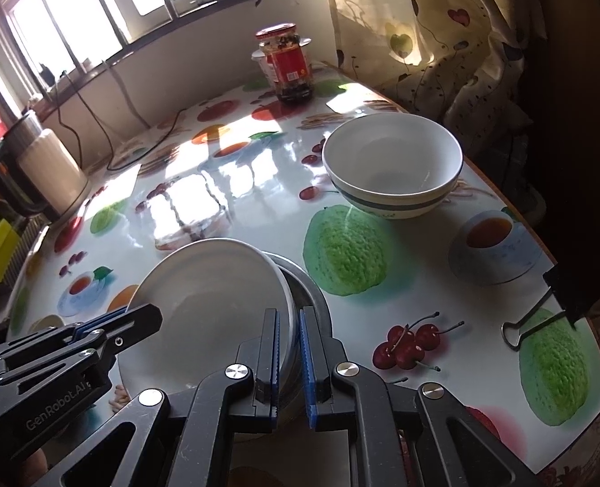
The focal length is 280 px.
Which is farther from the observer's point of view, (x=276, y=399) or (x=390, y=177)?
(x=390, y=177)

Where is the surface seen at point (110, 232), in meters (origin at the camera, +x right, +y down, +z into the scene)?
(-0.268, -0.016, 0.328)

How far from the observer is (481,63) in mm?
375

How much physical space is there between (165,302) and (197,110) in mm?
521

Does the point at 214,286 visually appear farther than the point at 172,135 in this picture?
No

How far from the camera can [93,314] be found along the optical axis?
0.796 ft

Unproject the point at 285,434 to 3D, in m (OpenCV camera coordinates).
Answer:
(-0.007, 0.121, 0.145)

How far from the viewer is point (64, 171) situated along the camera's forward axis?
385 millimetres

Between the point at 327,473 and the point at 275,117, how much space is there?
44.1 centimetres

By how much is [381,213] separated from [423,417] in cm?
15.0

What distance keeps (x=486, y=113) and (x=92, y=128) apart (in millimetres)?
916

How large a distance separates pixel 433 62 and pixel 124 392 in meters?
0.669

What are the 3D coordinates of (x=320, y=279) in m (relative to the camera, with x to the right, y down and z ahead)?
(0.016, 0.028, 0.211)

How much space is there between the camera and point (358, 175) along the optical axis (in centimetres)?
23.3

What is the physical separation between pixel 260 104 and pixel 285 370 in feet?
1.524

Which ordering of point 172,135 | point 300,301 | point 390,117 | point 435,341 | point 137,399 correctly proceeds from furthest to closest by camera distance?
point 172,135
point 390,117
point 435,341
point 300,301
point 137,399

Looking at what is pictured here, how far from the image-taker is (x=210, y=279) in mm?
157

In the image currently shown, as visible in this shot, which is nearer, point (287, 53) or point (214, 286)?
point (214, 286)

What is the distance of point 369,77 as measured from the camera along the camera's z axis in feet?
1.617

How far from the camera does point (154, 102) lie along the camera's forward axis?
0.558 meters

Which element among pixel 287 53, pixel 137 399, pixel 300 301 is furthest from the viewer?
pixel 287 53

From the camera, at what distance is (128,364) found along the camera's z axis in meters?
0.128

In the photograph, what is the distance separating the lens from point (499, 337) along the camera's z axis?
0.145m
